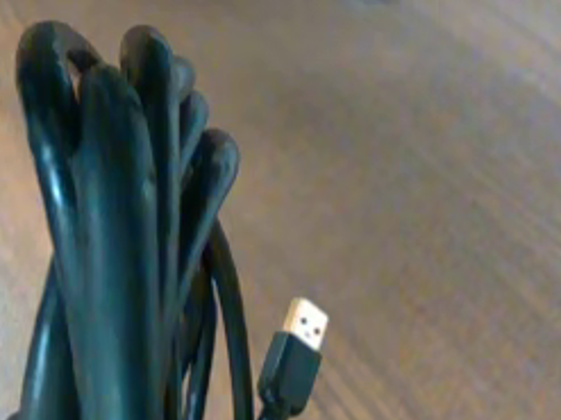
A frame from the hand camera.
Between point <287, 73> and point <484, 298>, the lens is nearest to point <484, 298>.
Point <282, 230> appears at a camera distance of 0.485 meters.
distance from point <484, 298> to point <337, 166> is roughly 0.125 meters
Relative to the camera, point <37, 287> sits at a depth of 0.449 meters.
